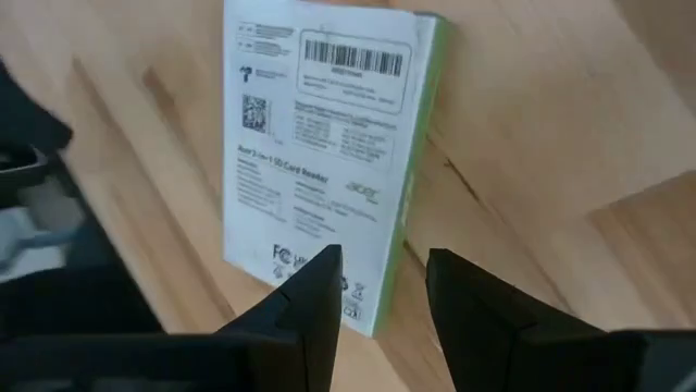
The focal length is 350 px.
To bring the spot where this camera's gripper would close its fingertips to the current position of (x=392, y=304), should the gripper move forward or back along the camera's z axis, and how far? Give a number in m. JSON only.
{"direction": "forward", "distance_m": 0.038}

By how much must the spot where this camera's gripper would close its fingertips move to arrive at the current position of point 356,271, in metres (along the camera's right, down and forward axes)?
(-0.010, 0.011, 0.027)

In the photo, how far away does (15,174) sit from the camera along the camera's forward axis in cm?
25.1

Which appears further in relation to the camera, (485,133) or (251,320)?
(485,133)

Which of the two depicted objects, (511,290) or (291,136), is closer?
(511,290)

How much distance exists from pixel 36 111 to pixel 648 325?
22.7cm

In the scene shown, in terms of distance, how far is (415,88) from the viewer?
0.106 meters

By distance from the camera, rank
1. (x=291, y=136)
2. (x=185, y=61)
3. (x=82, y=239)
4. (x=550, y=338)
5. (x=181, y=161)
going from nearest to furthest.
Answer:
(x=550, y=338) < (x=291, y=136) < (x=185, y=61) < (x=181, y=161) < (x=82, y=239)

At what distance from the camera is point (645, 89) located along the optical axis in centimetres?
8.8

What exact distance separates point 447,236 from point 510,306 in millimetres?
61

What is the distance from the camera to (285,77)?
0.423ft

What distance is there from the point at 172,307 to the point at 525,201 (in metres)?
0.243

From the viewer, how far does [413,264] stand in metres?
0.136

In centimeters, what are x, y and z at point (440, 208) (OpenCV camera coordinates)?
(3.1, 0.4, 12.5)

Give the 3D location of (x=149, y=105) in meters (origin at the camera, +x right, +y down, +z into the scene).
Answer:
(-0.116, -0.052, 0.198)

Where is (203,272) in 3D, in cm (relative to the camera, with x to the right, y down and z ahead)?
(-9.3, 4.7, 21.5)

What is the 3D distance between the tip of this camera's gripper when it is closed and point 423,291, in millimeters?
38

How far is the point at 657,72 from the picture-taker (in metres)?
0.086

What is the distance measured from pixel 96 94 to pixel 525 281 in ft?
0.869

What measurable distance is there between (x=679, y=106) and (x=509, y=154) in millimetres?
40

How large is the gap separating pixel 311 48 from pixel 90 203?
250mm

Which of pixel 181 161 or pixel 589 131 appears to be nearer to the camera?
pixel 589 131

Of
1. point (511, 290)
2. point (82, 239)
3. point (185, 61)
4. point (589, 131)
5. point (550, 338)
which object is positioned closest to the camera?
point (550, 338)

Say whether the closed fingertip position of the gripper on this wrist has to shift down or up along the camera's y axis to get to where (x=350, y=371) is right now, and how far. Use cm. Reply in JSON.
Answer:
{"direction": "down", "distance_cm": 6.7}

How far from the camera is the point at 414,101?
10.8 centimetres

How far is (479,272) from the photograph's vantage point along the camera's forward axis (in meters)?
0.084

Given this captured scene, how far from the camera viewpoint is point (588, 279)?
0.106 metres
